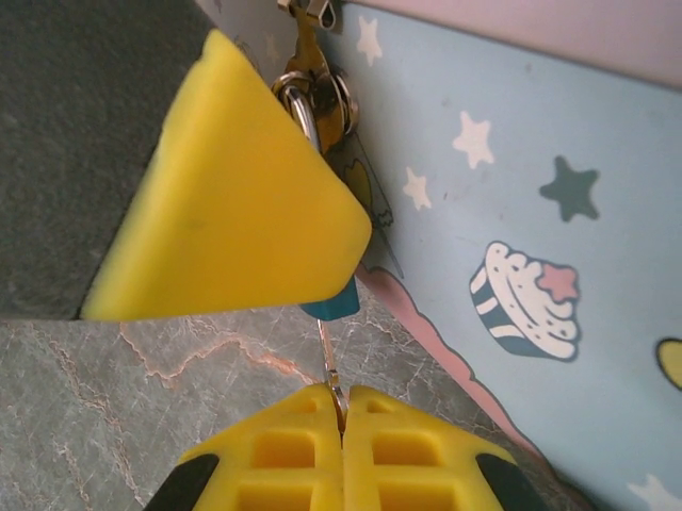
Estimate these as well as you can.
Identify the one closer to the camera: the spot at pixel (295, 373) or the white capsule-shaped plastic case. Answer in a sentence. I don't see any white capsule-shaped plastic case in this image.
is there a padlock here Yep.
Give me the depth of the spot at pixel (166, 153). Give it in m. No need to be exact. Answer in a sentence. It's roughly 0.05 m from the lens.
